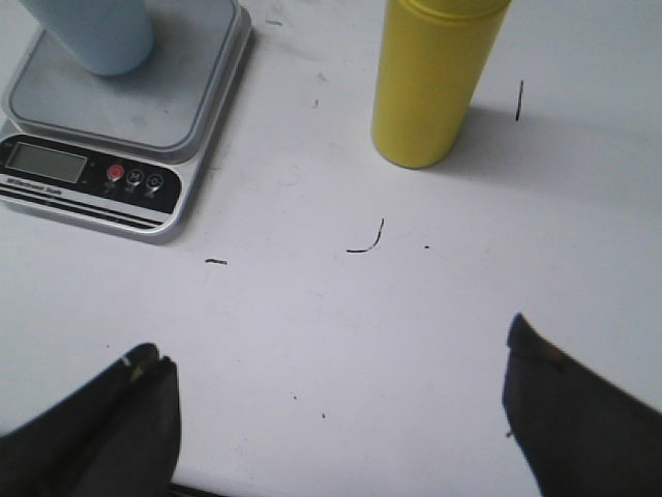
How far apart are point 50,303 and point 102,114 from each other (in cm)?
13.4

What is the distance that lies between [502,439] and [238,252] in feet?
0.678

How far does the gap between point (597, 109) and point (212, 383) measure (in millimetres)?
349

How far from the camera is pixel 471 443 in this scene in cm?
30.9

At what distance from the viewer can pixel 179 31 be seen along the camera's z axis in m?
0.381

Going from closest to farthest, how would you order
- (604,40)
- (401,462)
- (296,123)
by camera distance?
1. (401,462)
2. (296,123)
3. (604,40)

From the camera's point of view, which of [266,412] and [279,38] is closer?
[266,412]

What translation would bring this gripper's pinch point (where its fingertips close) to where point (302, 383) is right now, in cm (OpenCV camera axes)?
(-1.9, 6.1, 20.7)

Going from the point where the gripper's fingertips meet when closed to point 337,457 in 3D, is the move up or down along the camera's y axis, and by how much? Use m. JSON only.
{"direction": "down", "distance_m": 0.100}

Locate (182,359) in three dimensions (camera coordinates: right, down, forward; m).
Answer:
(-0.094, 0.079, 0.330)

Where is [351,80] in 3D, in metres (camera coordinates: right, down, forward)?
(0.019, -0.126, 0.412)

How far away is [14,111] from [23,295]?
0.422 ft

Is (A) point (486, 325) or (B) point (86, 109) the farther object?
(B) point (86, 109)

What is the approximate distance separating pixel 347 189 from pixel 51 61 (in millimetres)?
234

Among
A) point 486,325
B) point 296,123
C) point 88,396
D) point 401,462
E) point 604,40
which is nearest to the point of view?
point 88,396

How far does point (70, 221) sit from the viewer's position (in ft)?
1.195

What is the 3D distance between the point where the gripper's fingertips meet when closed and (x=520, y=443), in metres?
0.040

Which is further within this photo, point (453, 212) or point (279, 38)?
point (279, 38)

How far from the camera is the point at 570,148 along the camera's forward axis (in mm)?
386

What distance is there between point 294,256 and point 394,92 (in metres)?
0.128

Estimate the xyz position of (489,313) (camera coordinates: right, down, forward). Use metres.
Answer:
(0.107, 0.051, 0.339)

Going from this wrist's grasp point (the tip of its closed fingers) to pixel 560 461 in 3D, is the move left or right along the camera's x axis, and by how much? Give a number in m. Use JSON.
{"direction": "right", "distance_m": 0.039}

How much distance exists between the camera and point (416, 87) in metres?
0.298

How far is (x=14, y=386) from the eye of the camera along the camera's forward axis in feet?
1.063

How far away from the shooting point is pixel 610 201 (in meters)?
0.369

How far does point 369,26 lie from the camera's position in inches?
17.02

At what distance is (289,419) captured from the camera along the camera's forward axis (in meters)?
0.315
